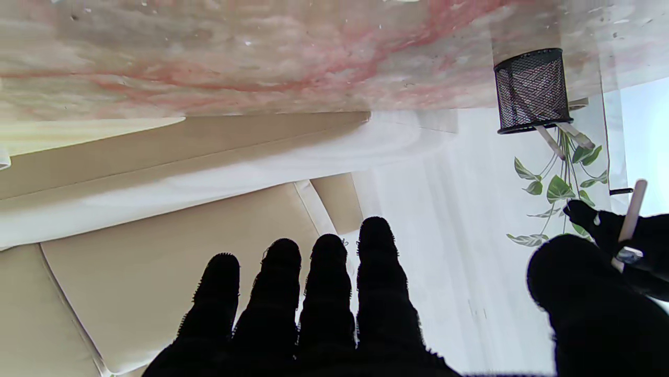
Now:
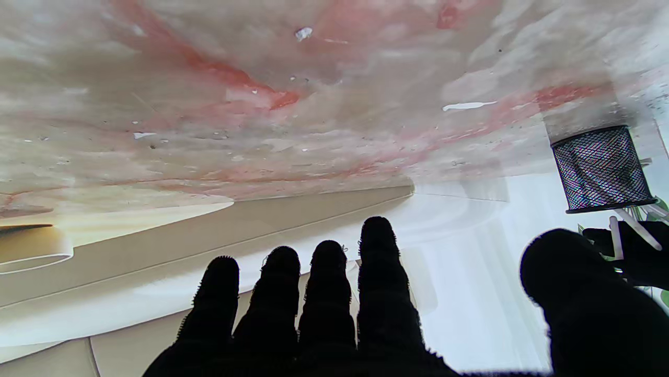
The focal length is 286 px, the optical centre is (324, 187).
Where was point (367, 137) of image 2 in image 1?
[311, 31]
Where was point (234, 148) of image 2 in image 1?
[169, 31]
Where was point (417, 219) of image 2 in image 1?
[372, 144]
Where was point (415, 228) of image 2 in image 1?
[369, 152]
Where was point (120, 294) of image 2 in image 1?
[68, 204]
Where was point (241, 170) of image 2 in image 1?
[184, 68]
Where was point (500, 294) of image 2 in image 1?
[440, 214]
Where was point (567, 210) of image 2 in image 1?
[499, 130]
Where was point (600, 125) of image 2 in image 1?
[537, 46]
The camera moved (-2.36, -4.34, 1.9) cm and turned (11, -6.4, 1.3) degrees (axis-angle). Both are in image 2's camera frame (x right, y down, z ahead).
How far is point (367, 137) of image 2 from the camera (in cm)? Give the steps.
In image 1: (311, 31)
Lens distortion: small
Corrected for the turn = (311, 31) rotated by (-11, 6.4, -1.3) degrees = (340, 96)
Disparity in y = 96 - 137 = -41 px
Pixels from centre = 96 - 187 = -91 px
Depth = (focal length · move down - pixels from centre · move ahead) / disparity = (286 · (-4.34) - (-91) · 1.9) / (-41) = (-1241.24 - (-172.9)) / (-41) = -1068.34 / (-41) = 26.1 cm
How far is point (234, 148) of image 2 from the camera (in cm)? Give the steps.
In image 1: (169, 31)
Lens distortion: small
Corrected for the turn = (169, 31) rotated by (-11, 6.4, -1.3) degrees = (216, 105)
Disparity in y = 105 - 148 = -43 px
Pixels from centre = 105 - 187 = -82 px
Depth = (focal length · move down - pixels from centre · move ahead) / disparity = (286 · (-4.34) - (-82) · 1.9) / (-43) = (-1241.24 - (-155.8)) / (-43) = -1085.44 / (-43) = 25.2 cm
